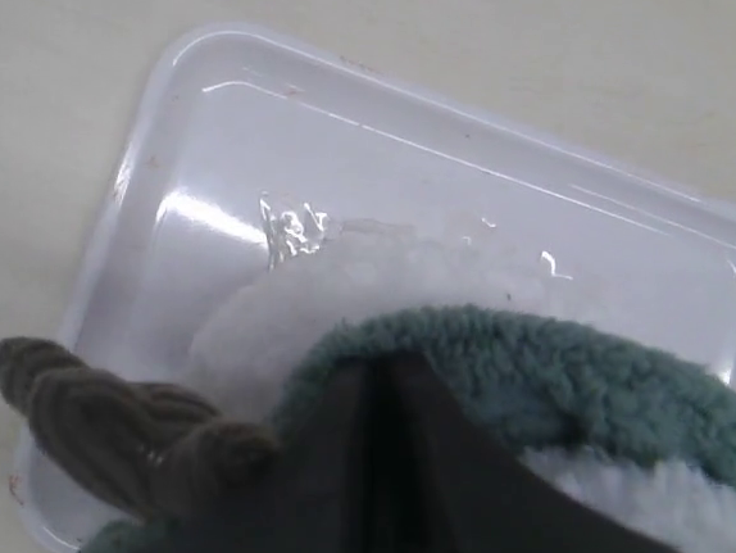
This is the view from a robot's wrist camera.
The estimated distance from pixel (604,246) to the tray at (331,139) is 117mm.
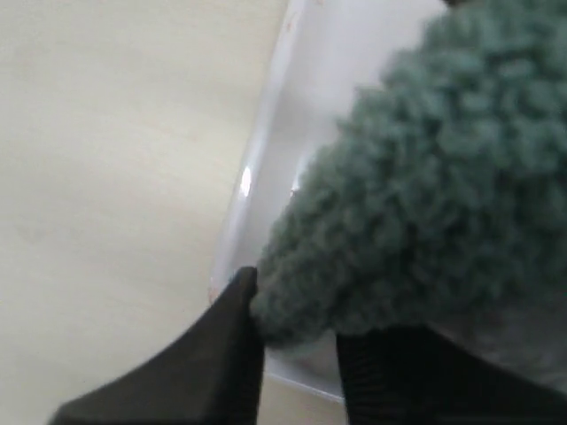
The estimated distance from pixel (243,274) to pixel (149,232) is 77mm.
